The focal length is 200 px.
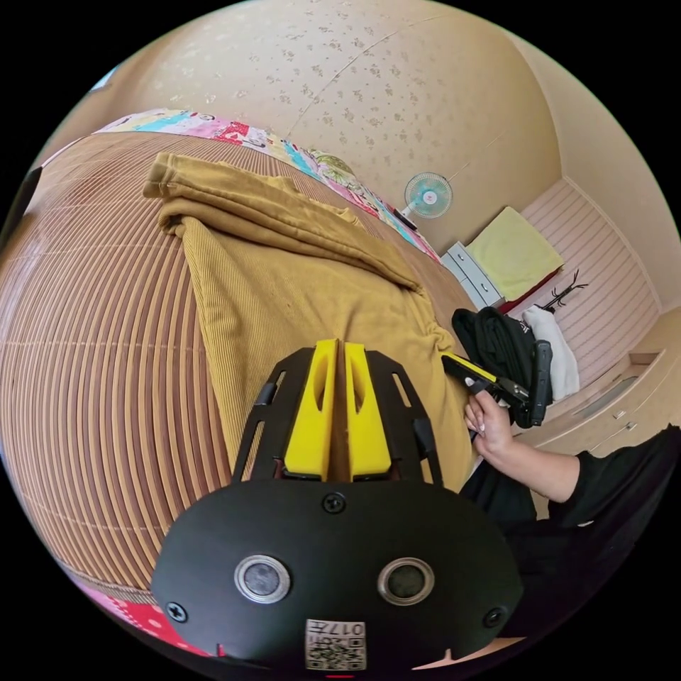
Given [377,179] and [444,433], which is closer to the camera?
[444,433]

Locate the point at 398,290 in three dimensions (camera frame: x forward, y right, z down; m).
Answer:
(0.433, 0.120, -0.129)

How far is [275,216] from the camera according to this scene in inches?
8.11

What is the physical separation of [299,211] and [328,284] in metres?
0.177

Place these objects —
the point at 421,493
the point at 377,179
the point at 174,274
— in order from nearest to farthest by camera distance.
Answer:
the point at 421,493
the point at 174,274
the point at 377,179

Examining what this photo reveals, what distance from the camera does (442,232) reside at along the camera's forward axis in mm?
2104

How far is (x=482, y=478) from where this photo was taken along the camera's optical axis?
1.367ft

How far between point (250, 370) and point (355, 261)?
0.922ft

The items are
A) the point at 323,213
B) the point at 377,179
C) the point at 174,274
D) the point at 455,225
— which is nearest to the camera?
the point at 174,274

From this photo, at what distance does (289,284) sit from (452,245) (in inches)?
117.02

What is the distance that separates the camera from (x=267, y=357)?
0.478 feet

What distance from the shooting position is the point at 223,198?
5.94 inches

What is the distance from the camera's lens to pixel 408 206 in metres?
1.489

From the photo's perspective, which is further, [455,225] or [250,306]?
[455,225]

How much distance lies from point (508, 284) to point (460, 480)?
2.689 meters

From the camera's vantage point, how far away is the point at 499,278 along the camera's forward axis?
1.992 metres

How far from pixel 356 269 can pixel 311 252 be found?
10.3 centimetres

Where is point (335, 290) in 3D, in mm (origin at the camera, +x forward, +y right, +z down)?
(262, -13, -76)

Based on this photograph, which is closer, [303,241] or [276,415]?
[276,415]

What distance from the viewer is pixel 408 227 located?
1504mm

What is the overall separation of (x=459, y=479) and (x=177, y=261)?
442 mm

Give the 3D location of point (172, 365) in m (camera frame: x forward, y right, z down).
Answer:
(0.106, -0.117, 0.012)

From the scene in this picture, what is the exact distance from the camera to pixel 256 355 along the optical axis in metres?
0.139
